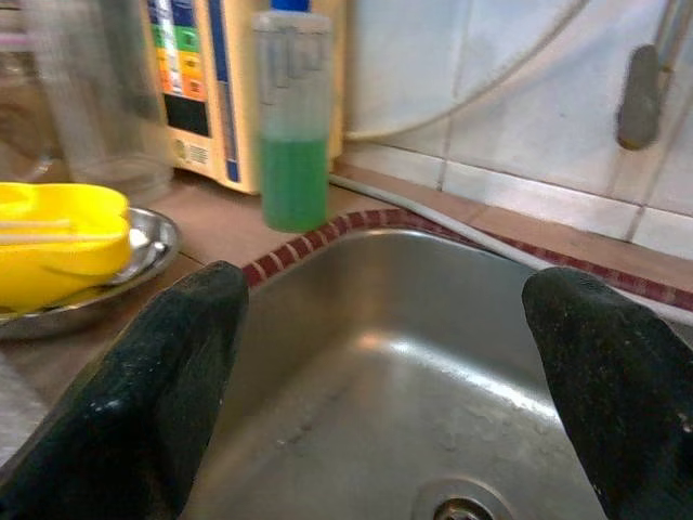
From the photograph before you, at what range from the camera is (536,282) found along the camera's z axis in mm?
96

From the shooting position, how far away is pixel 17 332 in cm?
23.5

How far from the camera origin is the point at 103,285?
0.862 feet

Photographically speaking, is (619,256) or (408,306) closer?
(619,256)

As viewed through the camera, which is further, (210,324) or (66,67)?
(66,67)

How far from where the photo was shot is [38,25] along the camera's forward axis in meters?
0.35

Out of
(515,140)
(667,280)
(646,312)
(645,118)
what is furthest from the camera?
(515,140)

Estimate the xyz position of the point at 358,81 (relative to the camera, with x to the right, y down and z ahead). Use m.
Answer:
(0.015, -0.197, 0.497)

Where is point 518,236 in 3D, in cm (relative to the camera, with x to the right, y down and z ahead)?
(16.0, -1.6, 40.3)

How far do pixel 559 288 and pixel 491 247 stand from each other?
311 millimetres

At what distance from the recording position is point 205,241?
371 mm

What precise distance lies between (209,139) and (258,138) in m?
0.07

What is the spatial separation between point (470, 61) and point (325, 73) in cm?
16.6

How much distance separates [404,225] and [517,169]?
126 mm

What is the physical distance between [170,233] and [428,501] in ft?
0.96

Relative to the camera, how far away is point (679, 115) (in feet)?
1.13

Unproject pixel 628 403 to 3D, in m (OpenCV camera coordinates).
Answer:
(0.043, 0.023, 0.065)

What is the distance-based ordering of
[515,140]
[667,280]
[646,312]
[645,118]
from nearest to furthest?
[646,312]
[645,118]
[667,280]
[515,140]

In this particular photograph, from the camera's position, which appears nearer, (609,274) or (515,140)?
(609,274)

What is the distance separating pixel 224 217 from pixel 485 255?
0.24 meters

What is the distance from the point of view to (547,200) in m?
0.42

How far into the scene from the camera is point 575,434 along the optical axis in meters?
0.08

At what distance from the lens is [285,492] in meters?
0.35
